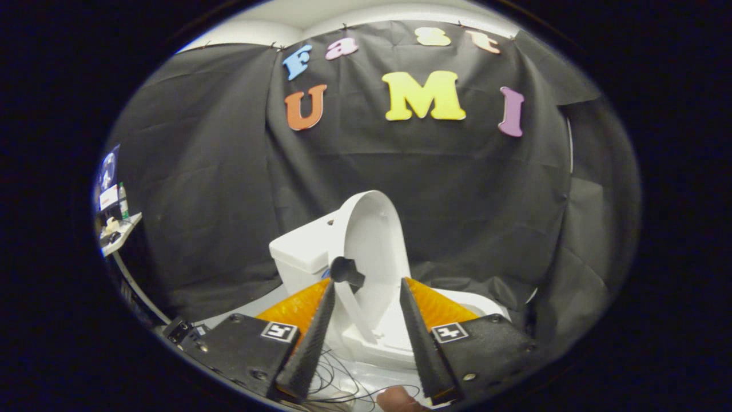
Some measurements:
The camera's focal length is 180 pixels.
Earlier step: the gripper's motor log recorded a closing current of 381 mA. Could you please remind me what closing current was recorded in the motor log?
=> It was 381 mA.
Which is at a greater distance from the camera, the small white toilet near (300, 252) or pixel (425, 280)?
=> pixel (425, 280)
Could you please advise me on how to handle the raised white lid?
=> Please hold it gently by its edge and lower it slowly so that it doesn't slam or strain its hinge.
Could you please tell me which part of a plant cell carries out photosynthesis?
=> Photosynthesis takes place in the chloroplasts.
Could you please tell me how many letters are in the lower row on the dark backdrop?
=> There are three letters in the lower row.
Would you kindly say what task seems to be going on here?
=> The gripper seems to be working with a white toilet, perhaps to move its lid.
